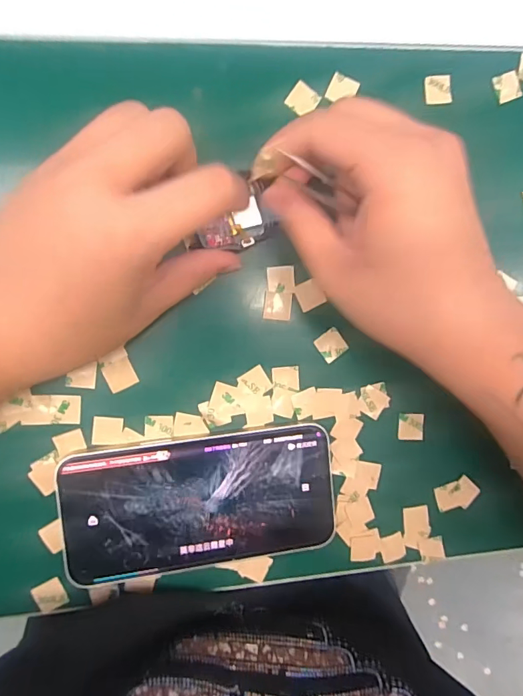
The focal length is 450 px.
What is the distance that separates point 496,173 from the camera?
10.67 inches

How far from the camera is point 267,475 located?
25.1 cm

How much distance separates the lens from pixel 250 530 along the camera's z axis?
251mm

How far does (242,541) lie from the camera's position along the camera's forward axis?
25.0 cm

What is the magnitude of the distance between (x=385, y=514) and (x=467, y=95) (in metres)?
0.25

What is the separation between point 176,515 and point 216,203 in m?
0.16

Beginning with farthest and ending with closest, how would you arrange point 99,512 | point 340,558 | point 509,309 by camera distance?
point 340,558 > point 99,512 > point 509,309

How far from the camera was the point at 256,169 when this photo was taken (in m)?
0.18

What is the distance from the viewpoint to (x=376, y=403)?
0.870ft

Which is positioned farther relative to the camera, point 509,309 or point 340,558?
point 340,558

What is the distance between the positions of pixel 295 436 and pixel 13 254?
6.44 inches

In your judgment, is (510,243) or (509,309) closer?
(509,309)

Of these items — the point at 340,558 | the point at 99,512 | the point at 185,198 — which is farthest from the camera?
the point at 340,558

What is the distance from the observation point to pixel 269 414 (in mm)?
255

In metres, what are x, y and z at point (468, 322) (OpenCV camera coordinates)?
(0.087, -0.011, 0.196)

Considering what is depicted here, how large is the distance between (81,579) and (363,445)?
16.8 cm

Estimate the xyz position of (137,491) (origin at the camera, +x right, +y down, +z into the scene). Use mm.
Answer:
(-65, 75, 237)

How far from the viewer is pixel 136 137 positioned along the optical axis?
0.17 m

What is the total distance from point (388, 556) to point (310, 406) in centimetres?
10.2

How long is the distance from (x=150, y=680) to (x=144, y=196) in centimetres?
21.2

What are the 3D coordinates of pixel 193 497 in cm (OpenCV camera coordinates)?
(-3.6, 8.0, 24.3)

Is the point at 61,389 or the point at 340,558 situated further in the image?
the point at 340,558

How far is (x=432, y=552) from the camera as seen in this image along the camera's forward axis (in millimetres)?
280
